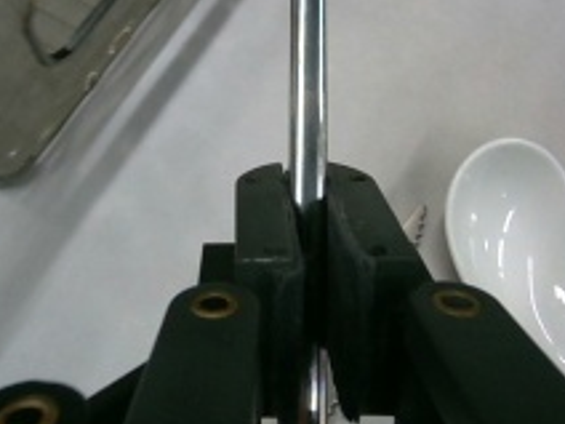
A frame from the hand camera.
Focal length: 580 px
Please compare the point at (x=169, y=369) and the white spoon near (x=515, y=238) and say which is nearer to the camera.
point at (x=169, y=369)

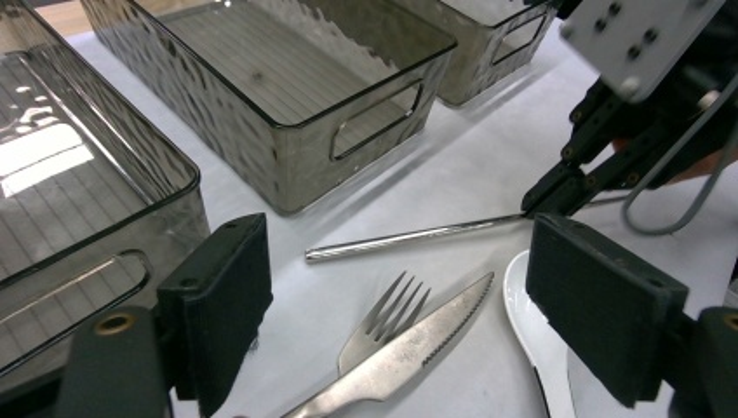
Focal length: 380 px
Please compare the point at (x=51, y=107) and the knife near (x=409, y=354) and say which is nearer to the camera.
knife near (x=409, y=354)

